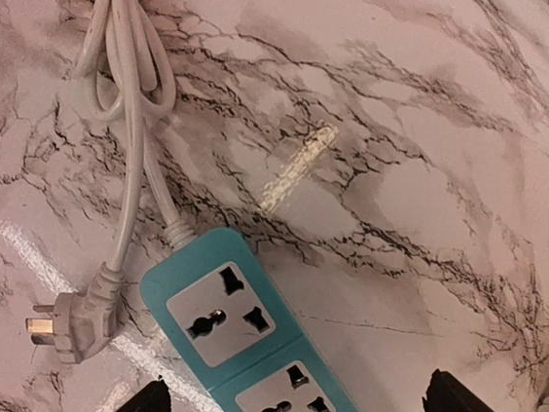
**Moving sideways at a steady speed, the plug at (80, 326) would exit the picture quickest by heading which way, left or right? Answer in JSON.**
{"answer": "left"}

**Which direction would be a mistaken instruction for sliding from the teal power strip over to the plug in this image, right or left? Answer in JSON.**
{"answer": "right"}

